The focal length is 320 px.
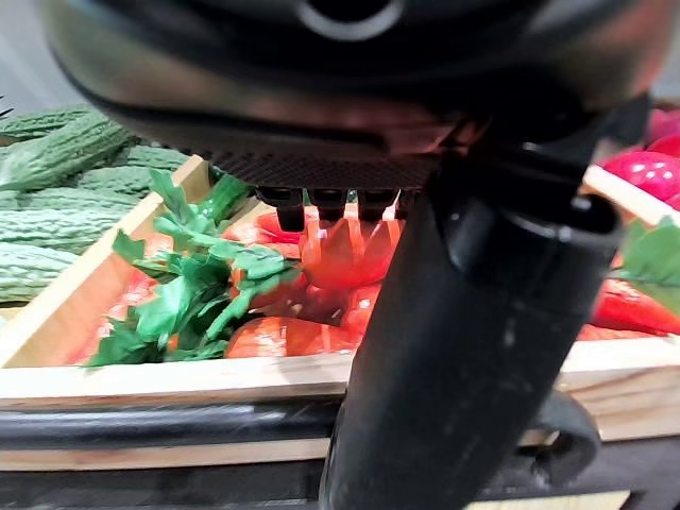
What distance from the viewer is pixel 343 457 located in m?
0.08

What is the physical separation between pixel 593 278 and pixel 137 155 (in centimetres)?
45.5

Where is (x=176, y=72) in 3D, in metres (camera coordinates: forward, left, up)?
(0.043, 0.024, 0.026)

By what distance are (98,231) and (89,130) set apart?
0.15 meters

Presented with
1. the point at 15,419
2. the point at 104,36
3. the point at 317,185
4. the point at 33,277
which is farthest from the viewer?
the point at 33,277

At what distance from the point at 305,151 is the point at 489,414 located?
2.30 inches

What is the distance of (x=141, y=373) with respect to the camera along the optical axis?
0.393ft

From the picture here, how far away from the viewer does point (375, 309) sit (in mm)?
71

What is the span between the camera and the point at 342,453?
0.08 metres

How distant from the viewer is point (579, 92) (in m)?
0.04

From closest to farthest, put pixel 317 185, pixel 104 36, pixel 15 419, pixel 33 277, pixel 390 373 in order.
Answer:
pixel 104 36 → pixel 390 373 → pixel 317 185 → pixel 15 419 → pixel 33 277

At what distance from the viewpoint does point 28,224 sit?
9.78 inches

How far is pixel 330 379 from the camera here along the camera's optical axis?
0.12 m

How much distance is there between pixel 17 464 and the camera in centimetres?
13.1

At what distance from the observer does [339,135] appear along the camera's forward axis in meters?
0.06

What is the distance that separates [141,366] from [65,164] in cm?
29.5

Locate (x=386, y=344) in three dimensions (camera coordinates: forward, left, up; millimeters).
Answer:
(63, -6, -15)

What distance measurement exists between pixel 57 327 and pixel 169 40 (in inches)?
6.95

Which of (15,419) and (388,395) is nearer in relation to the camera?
(388,395)

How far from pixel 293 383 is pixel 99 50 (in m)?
0.10

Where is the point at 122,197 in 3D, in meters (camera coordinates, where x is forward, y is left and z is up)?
(0.300, 0.219, 0.066)

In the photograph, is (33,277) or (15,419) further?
(33,277)
